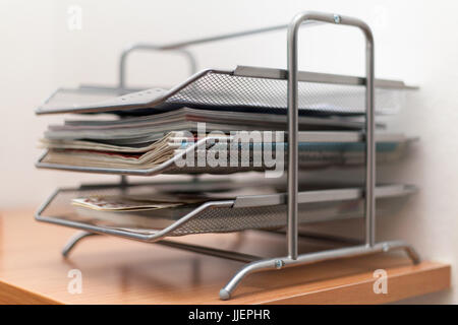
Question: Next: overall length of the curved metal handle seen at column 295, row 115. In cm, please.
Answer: Around 24.3 centimetres.

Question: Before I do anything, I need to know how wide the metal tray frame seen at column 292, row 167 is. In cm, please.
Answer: Around 30.3 centimetres.

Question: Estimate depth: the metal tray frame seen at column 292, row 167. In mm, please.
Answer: Around 905 millimetres.

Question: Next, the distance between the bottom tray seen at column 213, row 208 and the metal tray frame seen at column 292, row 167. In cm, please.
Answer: Around 9.4 centimetres.

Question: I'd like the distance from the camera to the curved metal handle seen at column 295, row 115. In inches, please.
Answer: Around 35.6 inches.

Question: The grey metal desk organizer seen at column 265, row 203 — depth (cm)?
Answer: Around 90.2 centimetres.

